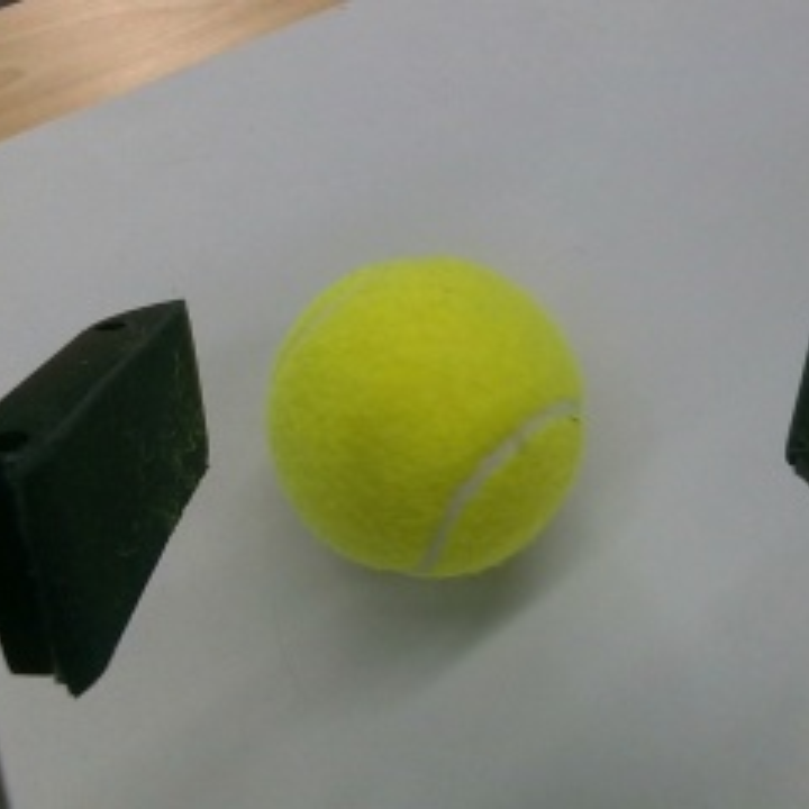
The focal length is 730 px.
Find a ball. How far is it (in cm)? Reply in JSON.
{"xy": [426, 412], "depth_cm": 12.4}
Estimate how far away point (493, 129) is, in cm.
23.2
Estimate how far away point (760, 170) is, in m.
0.228
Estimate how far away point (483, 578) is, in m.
0.170
